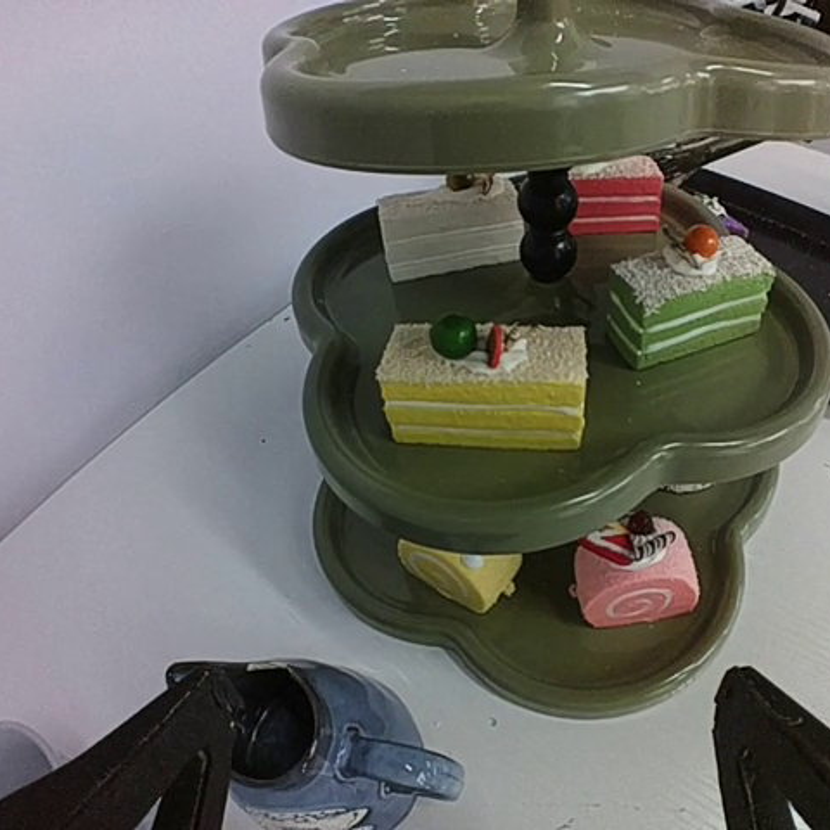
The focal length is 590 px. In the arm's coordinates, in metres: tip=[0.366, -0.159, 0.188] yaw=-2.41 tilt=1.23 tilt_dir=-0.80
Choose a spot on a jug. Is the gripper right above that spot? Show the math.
Jug: pixel (331, 756)
Spot straight below the gripper: (532, 812)
Offset right in the picture: about -0.068 m
Offset up in the picture: about 0.013 m
Picture right, in the arm's axes = (cos(yaw), sin(yaw)) = (cos(-2.41), sin(-2.41)) = (-0.744, -0.668)
Picture up, in the arm's axes = (-sin(yaw), cos(yaw)) = (0.668, -0.744)
Move = offset right * picture right + offset up * picture up = -0.068 * (-0.744, -0.668) + 0.013 * (0.668, -0.744) = (0.059, 0.036) m
Goal = tip + move = (0.366, -0.159) + (0.059, 0.036) = (0.425, -0.123) m
Length of the move = sqrt(0.059^2 + 0.036^2) = 0.069 m
Lined up (within 0.02 m)? 0.069 >= 0.02, so no
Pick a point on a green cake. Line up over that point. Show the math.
Green cake: pixel (680, 303)
Spot straight below the gripper: (532, 812)
Offset right in the picture: about 0.071 m
Offset up in the picture: about 0.139 m
Picture right, in the arm's axes = (cos(yaw), sin(yaw)) = (cos(-2.41), sin(-2.41)) = (-0.744, -0.668)
Picture up, in the arm's axes = (-sin(yaw), cos(yaw)) = (0.668, -0.744)
Move = offset right * picture right + offset up * picture up = 0.071 * (-0.744, -0.668) + 0.139 * (0.668, -0.744) = (0.040, -0.151) m
Goal = tip + move = (0.366, -0.159) + (0.040, -0.151) = (0.406, -0.310) m
Length of the move = sqrt(0.040^2 + (-0.151)^2) = 0.156 m
Already lined up (within 0.02 m)? 0.156 >= 0.02, so no
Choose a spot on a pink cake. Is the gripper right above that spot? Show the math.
Pink cake: pixel (635, 578)
Spot straight below the gripper: (532, 812)
Offset right in the picture: about 0.052 m
Offset up in the picture: about 0.094 m
Picture right, in the arm's axes = (cos(yaw), sin(yaw)) = (cos(-2.41), sin(-2.41)) = (-0.744, -0.668)
Picture up, in the arm's axes = (-sin(yaw), cos(yaw)) = (0.668, -0.744)
Move = offset right * picture right + offset up * picture up = 0.052 * (-0.744, -0.668) + 0.094 * (0.668, -0.744) = (0.024, -0.105) m
Goal = tip + move = (0.366, -0.159) + (0.024, -0.105) = (0.390, -0.264) m
Length of the move = sqrt(0.024^2 + (-0.105)^2) = 0.108 m
Lined up (within 0.02 m)? 0.108 >= 0.02, so no
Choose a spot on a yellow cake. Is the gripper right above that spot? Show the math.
Yellow cake: pixel (469, 580)
Spot straight below the gripper: (532, 812)
Offset right in the picture: about -0.023 m
Offset up in the picture: about 0.104 m
Picture right, in the arm's axes = (cos(yaw), sin(yaw)) = (cos(-2.41), sin(-2.41)) = (-0.744, -0.668)
Picture up, in the arm's axes = (-sin(yaw), cos(yaw)) = (0.668, -0.744)
Move = offset right * picture right + offset up * picture up = -0.023 * (-0.744, -0.668) + 0.104 * (0.668, -0.744) = (0.087, -0.062) m
Goal = tip + move = (0.366, -0.159) + (0.087, -0.062) = (0.453, -0.221) m
Length of the move = sqrt(0.087^2 + (-0.062)^2) = 0.107 m
Lined up (within 0.02 m)? 0.107 >= 0.02, so no
